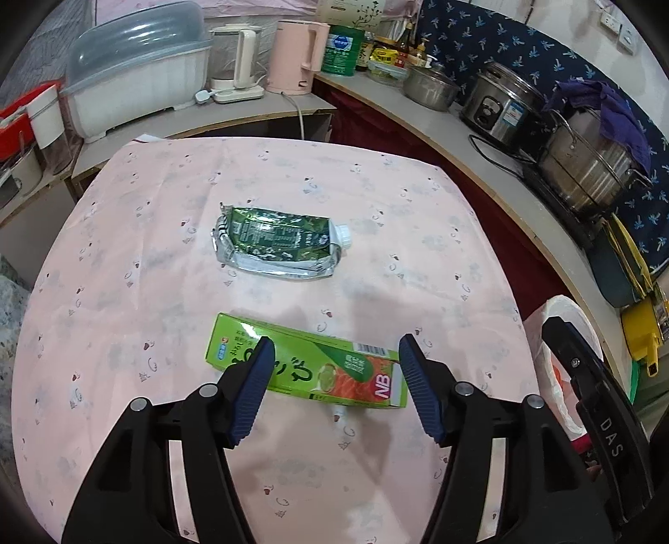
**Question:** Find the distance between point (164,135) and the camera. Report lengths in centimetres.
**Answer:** 40.2 cm

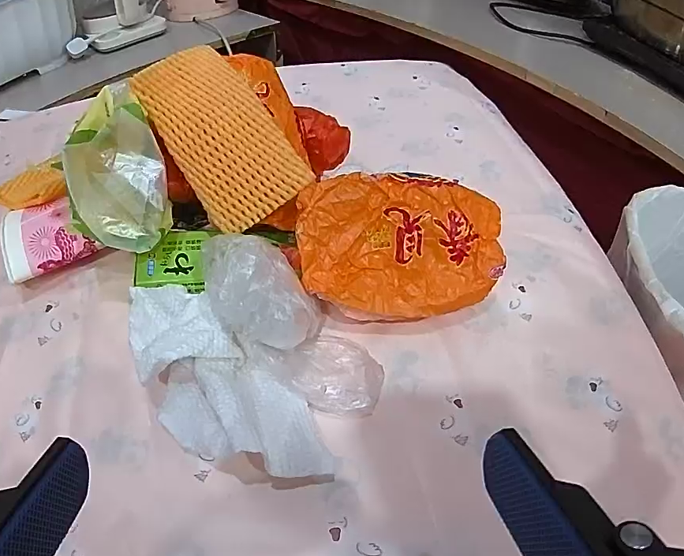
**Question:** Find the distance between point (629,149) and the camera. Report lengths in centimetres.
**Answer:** 53.3 cm

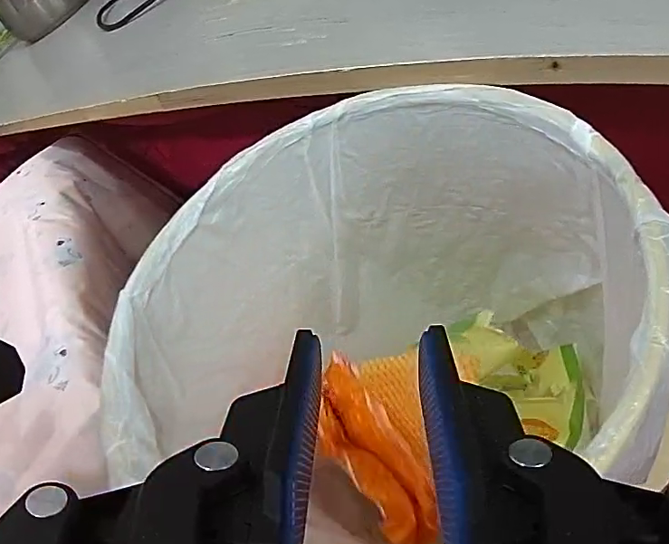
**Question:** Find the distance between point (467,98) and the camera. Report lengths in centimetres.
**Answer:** 26.1 cm

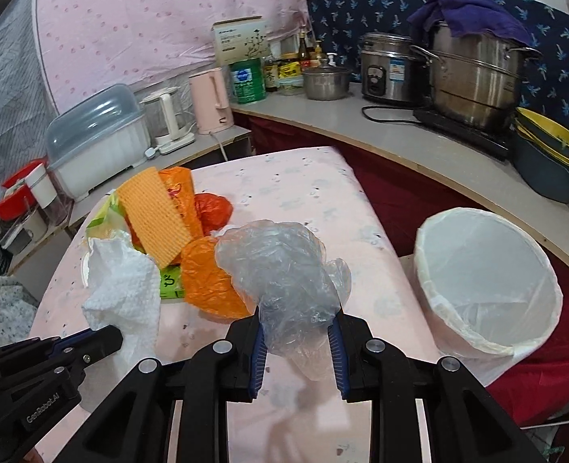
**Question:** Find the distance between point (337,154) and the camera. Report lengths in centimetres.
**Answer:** 54.9 cm

